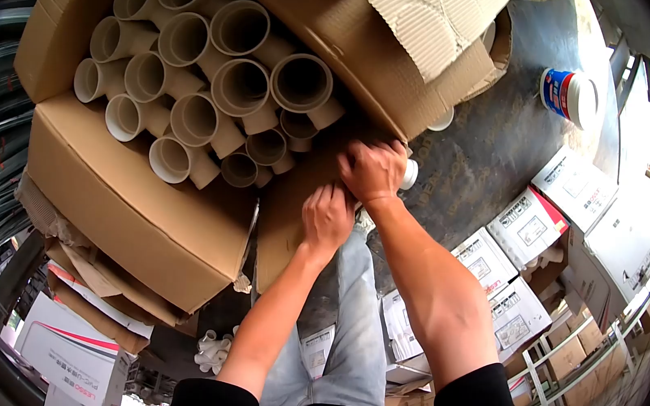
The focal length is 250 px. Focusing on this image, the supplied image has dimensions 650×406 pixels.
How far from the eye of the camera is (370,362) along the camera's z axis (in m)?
0.492

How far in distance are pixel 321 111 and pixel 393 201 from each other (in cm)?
26.7

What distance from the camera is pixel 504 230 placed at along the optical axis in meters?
0.993

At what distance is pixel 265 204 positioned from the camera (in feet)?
2.657

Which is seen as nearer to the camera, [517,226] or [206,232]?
[206,232]

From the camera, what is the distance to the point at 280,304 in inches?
14.65

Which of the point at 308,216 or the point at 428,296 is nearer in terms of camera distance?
the point at 428,296

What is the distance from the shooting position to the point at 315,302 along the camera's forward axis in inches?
53.24

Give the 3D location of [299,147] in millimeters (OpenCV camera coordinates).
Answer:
(-77, -167, 736)

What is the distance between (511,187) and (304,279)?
3.839 ft

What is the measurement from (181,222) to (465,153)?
105.2 centimetres

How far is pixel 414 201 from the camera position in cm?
103.8

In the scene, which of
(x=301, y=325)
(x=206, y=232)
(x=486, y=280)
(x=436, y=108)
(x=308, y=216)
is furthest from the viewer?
(x=301, y=325)

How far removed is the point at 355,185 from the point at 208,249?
366 millimetres

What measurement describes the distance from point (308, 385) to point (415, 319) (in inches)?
15.09

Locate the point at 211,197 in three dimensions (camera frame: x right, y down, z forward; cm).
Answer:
(-30.4, -1.7, 62.1)

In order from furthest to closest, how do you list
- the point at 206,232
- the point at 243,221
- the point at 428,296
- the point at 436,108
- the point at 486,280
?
the point at 486,280, the point at 243,221, the point at 206,232, the point at 436,108, the point at 428,296

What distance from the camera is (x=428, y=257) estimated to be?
267 mm

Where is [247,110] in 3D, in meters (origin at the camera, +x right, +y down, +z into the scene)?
(-0.152, -0.184, 0.456)

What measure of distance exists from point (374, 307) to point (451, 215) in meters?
0.688

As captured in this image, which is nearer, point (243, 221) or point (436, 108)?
point (436, 108)

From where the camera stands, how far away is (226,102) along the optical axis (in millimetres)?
459

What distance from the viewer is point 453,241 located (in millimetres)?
1171
